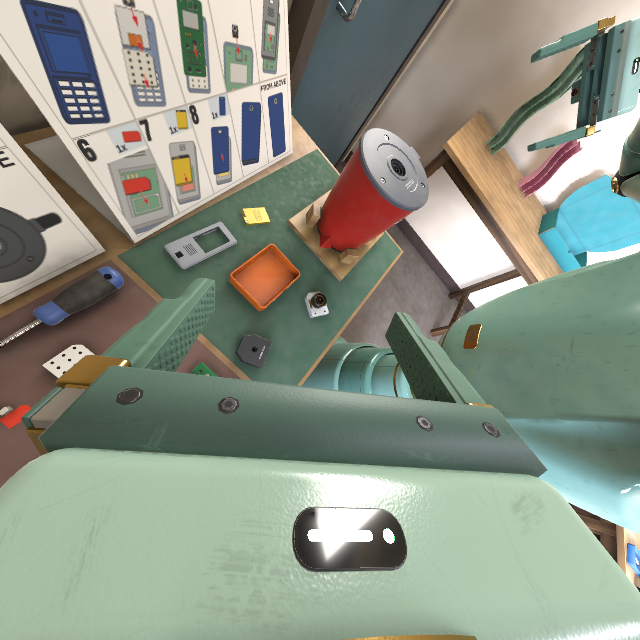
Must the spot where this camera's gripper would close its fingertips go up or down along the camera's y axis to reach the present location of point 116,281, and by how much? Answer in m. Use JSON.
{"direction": "up", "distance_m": 0.048}

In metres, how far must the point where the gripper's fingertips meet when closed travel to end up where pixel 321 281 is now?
0.40

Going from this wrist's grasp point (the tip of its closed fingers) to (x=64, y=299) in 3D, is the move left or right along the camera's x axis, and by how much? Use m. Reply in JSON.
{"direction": "left", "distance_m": 0.322}

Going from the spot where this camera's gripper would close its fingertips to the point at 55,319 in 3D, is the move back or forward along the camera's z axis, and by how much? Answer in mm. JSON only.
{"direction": "forward", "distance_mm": 157}

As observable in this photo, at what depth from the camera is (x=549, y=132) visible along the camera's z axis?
123.6 centimetres

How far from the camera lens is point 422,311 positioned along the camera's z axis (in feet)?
6.30

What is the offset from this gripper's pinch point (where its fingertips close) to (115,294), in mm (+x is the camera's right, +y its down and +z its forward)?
(-297, -32, 208)

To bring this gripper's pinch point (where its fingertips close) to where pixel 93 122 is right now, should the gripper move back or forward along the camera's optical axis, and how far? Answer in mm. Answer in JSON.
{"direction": "forward", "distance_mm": 131}

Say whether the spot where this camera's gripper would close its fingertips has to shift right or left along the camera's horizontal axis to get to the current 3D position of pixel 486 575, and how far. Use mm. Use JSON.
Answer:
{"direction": "right", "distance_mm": 35}

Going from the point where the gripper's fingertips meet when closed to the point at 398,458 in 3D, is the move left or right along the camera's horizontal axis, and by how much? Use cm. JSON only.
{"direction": "right", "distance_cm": 2.5}

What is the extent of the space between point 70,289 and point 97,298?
2.8 centimetres

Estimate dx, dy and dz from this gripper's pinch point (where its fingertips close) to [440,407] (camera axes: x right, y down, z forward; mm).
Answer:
(43, 32, -81)

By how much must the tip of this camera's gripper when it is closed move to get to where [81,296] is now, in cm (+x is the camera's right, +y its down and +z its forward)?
(-30.8, -2.5, 16.7)

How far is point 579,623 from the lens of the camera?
3.7 cm

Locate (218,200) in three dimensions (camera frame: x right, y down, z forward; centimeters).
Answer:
(-20.0, -23.5, 47.6)

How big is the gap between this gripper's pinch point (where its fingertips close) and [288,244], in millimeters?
409

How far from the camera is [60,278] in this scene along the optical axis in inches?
13.27

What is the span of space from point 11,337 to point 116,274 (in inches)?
5.13

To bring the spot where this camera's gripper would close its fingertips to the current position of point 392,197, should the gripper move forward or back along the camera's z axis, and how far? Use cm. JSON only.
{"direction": "forward", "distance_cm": 23.6}

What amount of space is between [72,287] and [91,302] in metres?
0.03
